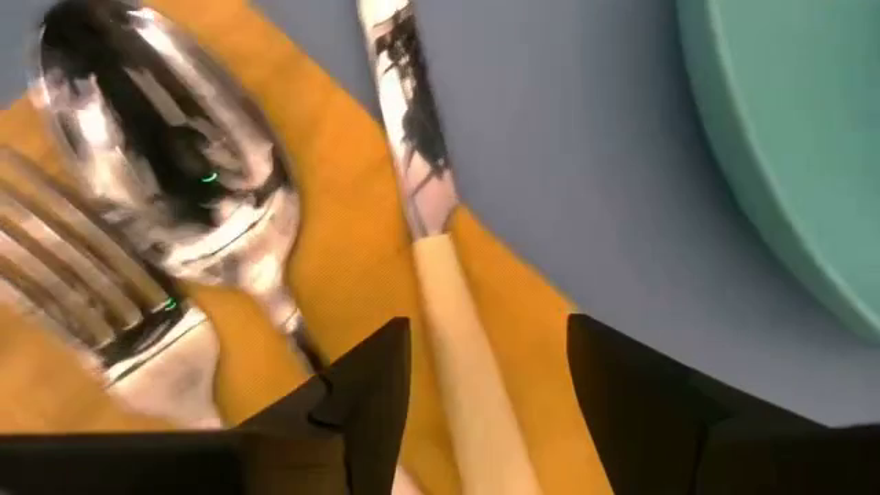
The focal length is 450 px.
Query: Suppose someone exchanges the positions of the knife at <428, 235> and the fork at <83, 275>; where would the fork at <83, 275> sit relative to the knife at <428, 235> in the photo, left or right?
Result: Right.
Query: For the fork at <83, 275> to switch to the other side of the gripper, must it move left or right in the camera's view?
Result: Right.
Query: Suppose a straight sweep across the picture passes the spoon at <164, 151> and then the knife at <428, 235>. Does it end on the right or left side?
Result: Right.
